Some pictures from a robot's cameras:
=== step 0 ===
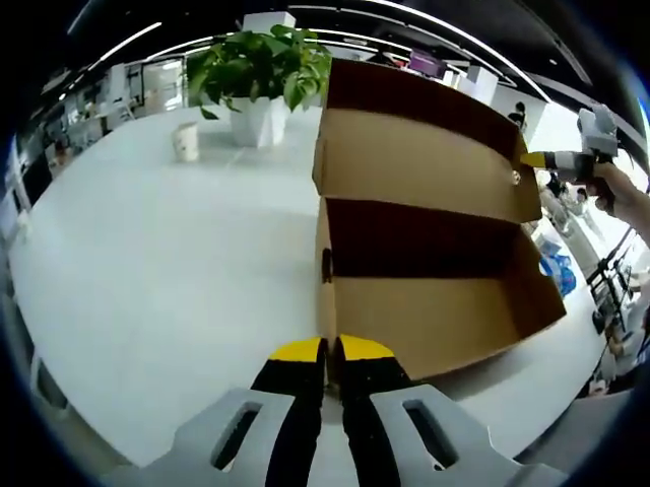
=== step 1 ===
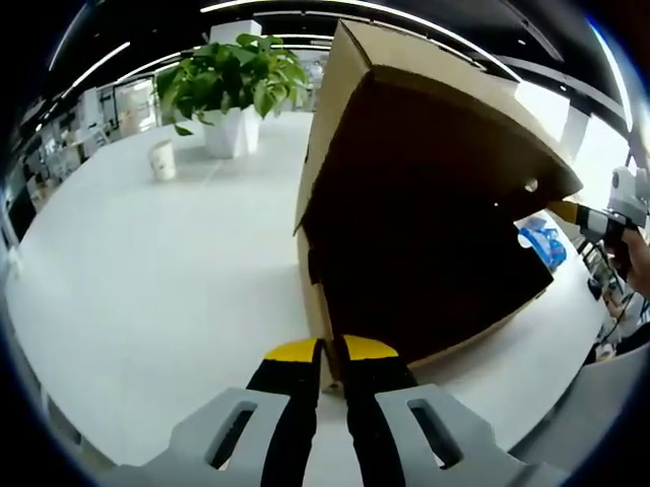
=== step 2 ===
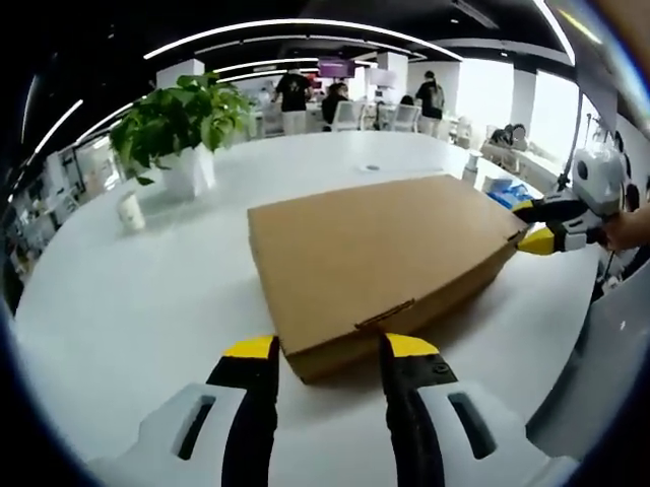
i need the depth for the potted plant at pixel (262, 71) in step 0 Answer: 29.8 cm
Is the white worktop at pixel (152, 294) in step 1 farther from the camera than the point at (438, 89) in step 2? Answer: no
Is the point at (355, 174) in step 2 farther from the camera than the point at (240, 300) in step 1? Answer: yes
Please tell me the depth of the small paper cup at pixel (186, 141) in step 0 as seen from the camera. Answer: 34.5 cm
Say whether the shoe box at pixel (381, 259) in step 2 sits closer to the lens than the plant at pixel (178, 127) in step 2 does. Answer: yes
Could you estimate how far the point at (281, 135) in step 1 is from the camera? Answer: 58.8 cm
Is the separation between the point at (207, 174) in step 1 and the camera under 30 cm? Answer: no
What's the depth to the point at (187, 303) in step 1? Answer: 19.1 cm
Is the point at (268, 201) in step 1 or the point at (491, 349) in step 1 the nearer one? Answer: the point at (491, 349) in step 1
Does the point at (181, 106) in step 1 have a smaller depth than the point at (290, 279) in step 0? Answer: no
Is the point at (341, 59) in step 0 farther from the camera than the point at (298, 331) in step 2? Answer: yes
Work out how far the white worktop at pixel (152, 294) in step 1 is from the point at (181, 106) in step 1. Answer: 38.9 cm
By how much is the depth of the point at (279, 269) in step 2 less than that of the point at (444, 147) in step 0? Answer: 7.8 cm
